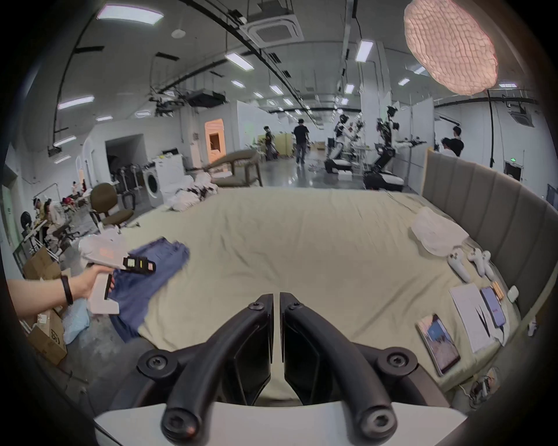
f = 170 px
By my estimate, the spot at (204, 102) is 5.49m from the camera.
The spot at (365, 107) sits deeper in the scene than the spot at (389, 180), by 2.20m.
Relative to the camera, the spot at (318, 99) is deeper than the spot at (307, 176) by 2.44m.
Between the spot at (244, 248) and the spot at (157, 237), the object deeper in the scene is the spot at (157, 237).
